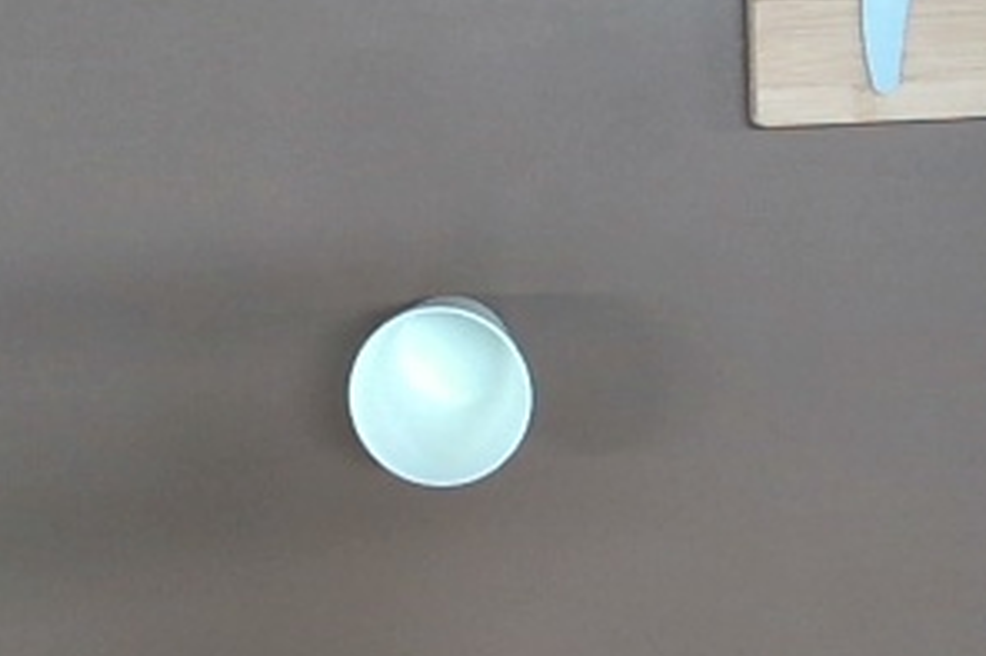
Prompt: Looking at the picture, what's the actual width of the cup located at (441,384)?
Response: ~77 mm

